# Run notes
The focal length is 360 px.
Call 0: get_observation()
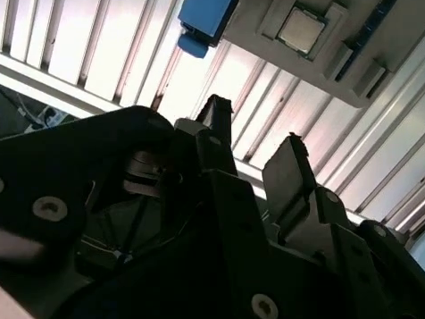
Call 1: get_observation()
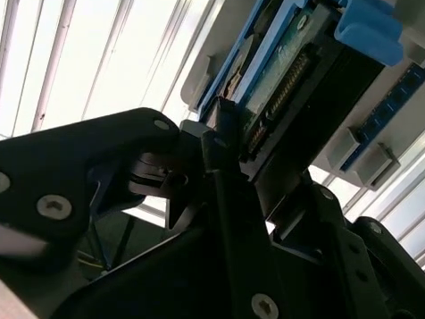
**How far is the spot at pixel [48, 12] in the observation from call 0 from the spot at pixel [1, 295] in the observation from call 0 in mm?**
353 mm

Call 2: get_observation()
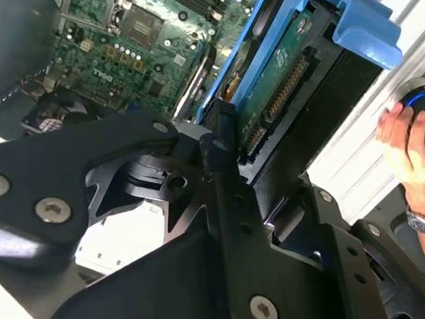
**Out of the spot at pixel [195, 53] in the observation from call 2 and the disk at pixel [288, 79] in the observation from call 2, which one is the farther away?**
the spot at pixel [195, 53] in the observation from call 2

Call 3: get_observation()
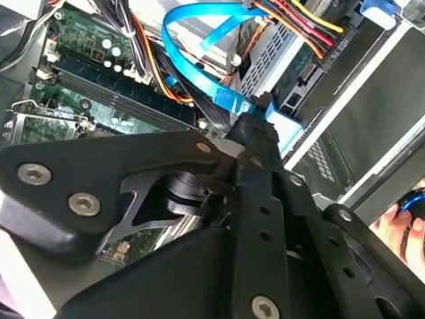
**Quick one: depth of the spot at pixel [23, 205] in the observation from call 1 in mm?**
67 mm

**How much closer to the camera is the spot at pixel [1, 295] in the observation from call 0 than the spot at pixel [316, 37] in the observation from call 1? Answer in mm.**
38 mm

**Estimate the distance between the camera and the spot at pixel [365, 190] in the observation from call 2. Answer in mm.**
572 mm

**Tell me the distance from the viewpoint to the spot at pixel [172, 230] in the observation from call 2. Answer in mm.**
107 mm

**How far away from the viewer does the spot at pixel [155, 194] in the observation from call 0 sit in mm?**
106 mm

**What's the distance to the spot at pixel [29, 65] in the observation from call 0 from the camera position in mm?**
378 mm

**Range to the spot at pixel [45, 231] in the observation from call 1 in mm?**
65 mm

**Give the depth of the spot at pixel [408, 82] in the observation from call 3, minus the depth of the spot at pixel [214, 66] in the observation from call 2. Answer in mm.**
-218 mm

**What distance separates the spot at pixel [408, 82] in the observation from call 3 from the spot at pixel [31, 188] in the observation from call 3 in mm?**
241 mm

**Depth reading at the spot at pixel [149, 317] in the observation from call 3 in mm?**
61 mm

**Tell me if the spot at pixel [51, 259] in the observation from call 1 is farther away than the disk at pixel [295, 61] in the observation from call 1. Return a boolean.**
false

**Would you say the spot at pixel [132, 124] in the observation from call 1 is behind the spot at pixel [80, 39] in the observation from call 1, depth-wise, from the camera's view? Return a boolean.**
false

